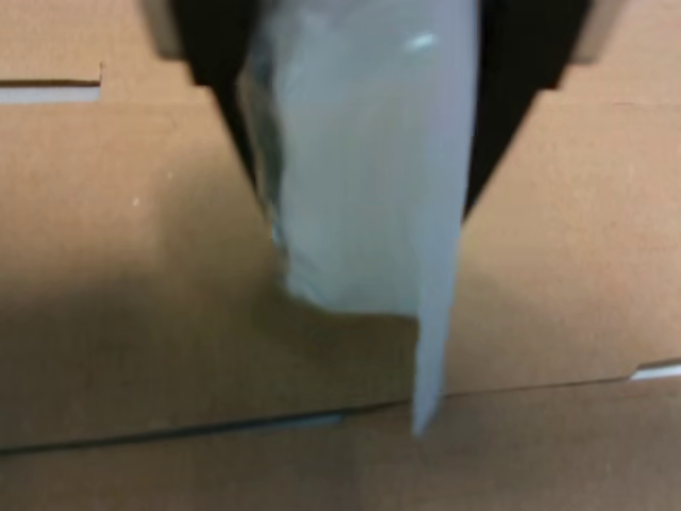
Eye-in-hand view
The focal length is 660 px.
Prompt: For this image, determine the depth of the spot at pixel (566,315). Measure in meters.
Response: 0.125

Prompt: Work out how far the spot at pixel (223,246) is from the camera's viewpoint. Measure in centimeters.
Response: 12.3

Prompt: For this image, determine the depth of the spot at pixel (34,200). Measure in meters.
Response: 0.123

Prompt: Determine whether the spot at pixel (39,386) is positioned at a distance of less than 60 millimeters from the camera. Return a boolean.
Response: False

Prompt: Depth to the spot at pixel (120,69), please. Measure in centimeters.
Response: 15.1

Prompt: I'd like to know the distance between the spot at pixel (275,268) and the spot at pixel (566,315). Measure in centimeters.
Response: 5.6

